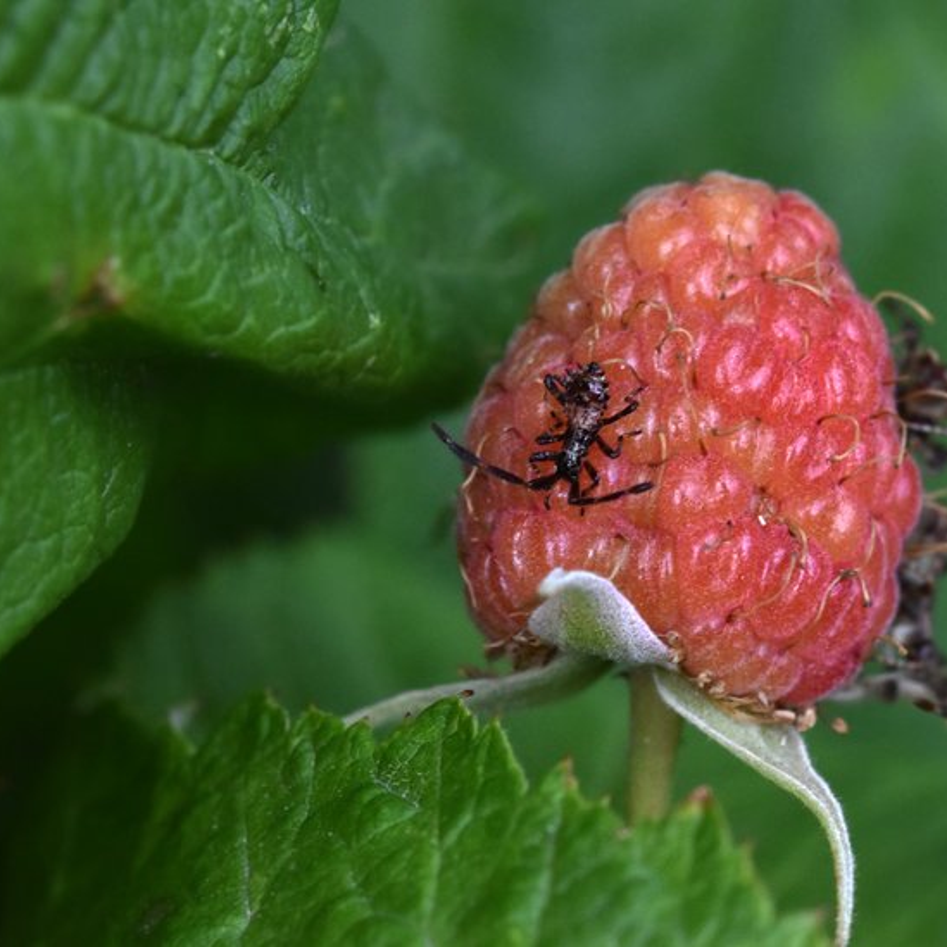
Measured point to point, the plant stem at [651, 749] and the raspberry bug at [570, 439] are 1.4 centimeters apart.
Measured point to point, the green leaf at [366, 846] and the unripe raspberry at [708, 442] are 1.9 centimeters apart.
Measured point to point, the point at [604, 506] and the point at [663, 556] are 0.3 centimeters apart.
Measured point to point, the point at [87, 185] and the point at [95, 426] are 1.1 centimeters apart.
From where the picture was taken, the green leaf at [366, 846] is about 9.2 centimeters away.
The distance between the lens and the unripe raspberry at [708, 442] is 9.2 centimeters.
